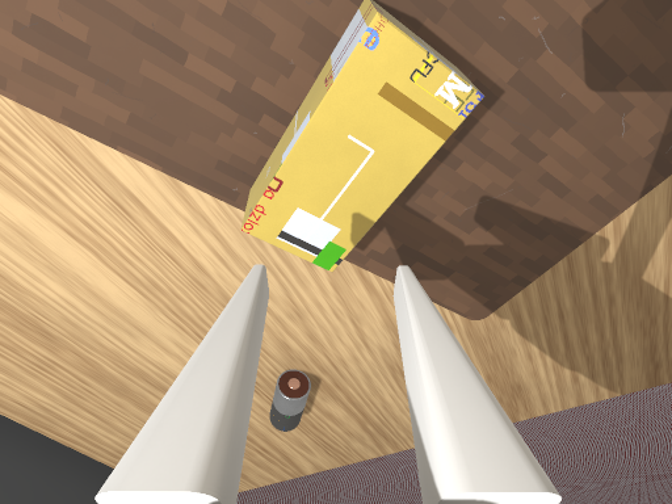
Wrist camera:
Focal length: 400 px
Next, the distance between the battery seen at 289,399 and the box seen at 357,139. Answer in m. No need to be exact. 0.27 metres
Depth to the point at 242,74, please. Answer in m. No need to be exact. 0.22 metres
camera distance: the battery seen at 289,399 less than the box seen at 357,139? nope
Taking the point at 521,361 as the closer one, how much farther is the point at 570,425, in m? No need to be exact. 1.82 metres
Where along the depth axis is the point at 55,500, counting from the camera, in m? No need to be exact. 0.46 metres
